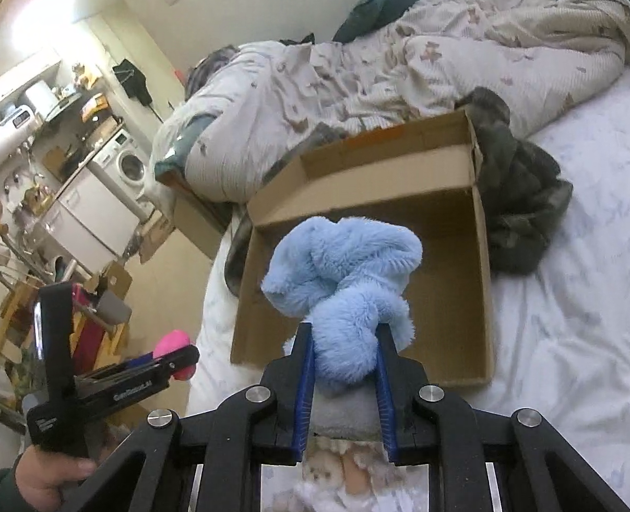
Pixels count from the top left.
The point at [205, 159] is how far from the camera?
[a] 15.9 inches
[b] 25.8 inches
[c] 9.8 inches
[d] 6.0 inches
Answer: b
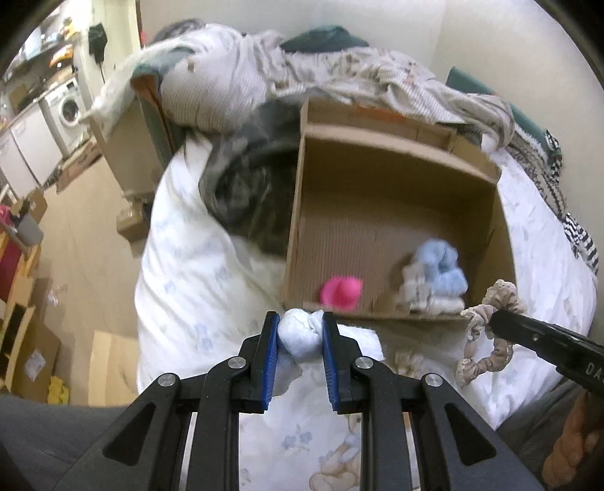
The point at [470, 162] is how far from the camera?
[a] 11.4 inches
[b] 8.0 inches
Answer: a
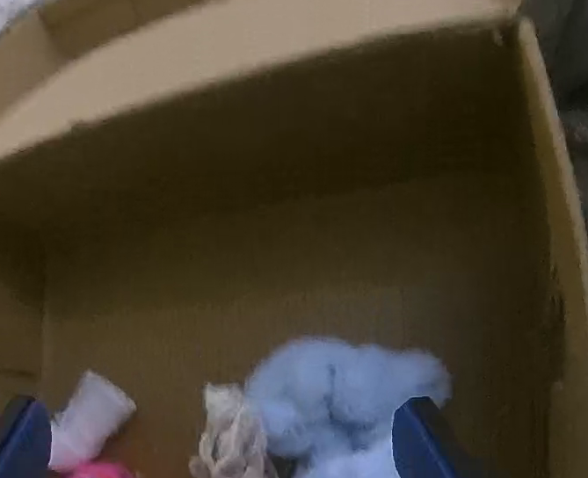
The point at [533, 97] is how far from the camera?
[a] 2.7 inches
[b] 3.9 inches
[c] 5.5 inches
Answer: c
